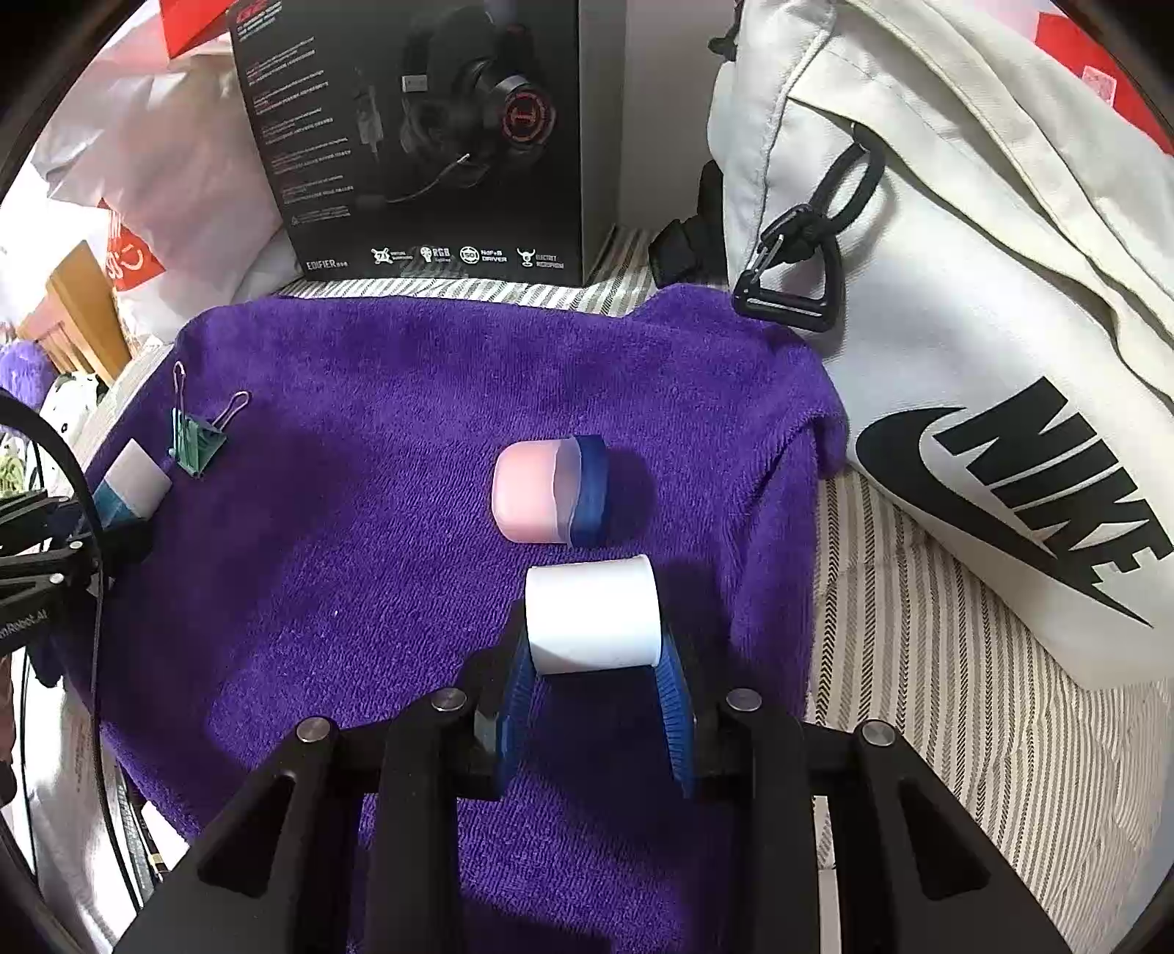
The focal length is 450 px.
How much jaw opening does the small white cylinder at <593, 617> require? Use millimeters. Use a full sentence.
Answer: For the small white cylinder at <593, 617>, the width is 31 millimetres.
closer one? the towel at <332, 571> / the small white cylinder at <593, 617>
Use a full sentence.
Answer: Between the towel at <332, 571> and the small white cylinder at <593, 617>, the lens is nearest to the small white cylinder.
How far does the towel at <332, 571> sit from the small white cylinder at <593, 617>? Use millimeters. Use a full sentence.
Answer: The estimated distance from the towel at <332, 571> to the small white cylinder at <593, 617> is 95 millimetres.
